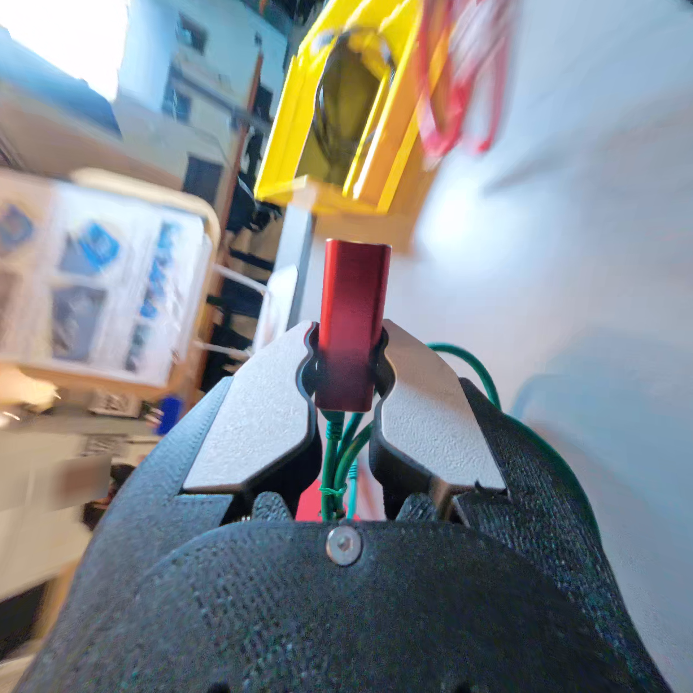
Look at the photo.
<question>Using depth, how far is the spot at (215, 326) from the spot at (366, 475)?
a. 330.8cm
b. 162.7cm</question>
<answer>b</answer>
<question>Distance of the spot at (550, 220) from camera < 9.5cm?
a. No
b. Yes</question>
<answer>a</answer>
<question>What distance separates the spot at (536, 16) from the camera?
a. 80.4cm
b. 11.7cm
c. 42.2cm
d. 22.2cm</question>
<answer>d</answer>
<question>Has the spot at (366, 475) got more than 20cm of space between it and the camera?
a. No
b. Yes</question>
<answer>b</answer>
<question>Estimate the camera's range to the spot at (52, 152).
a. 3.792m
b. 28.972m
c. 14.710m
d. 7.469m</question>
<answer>a</answer>
